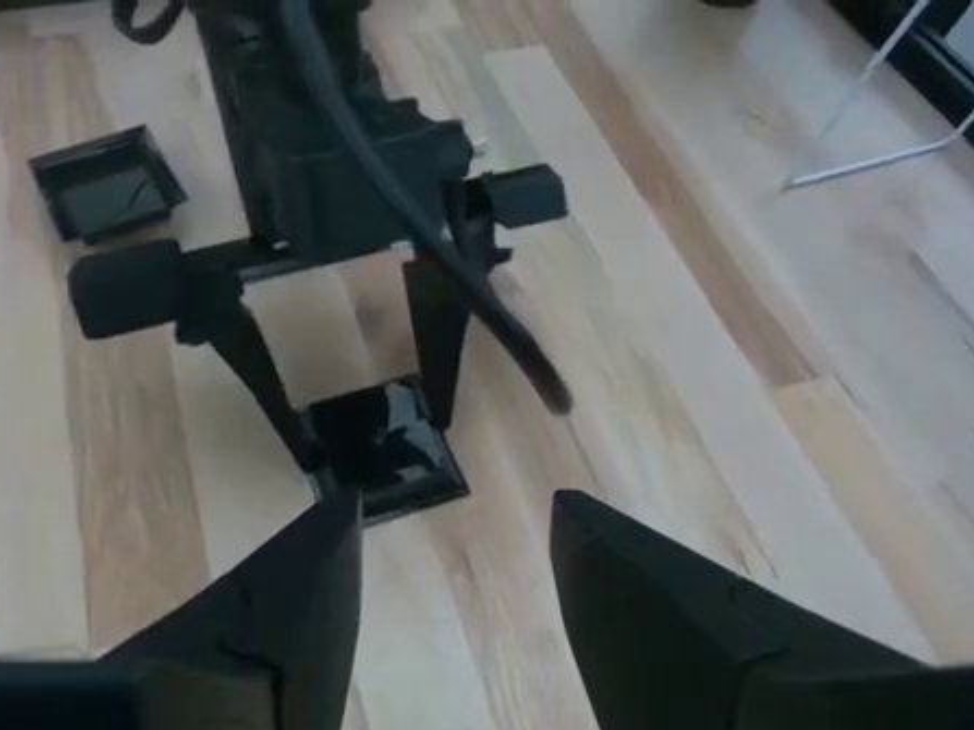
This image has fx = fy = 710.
- Left or right of the claw is the small square black plate at (112, 192)? Tell me briefly.
- Going by the photo, left.
- how far forward must the claw go to be level with the small square black plate at (112, 192)
Tell me briefly.
- Around 28.1 cm forward.
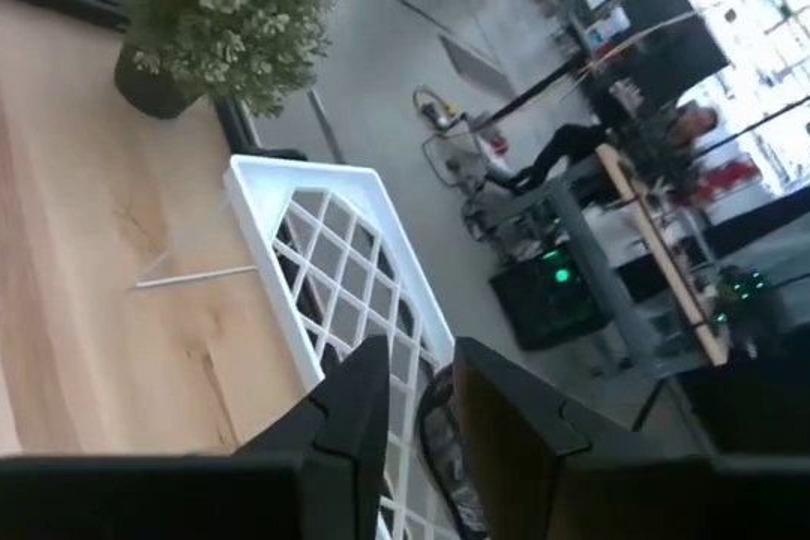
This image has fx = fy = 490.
- Left or right of the claw is the plant at (236, 47)? Tell me briefly.
- Going by the photo, left.
- how far forward must the claw go to be level with the plant at (236, 47)
Tell me briefly.
- Around 26.6 cm forward.
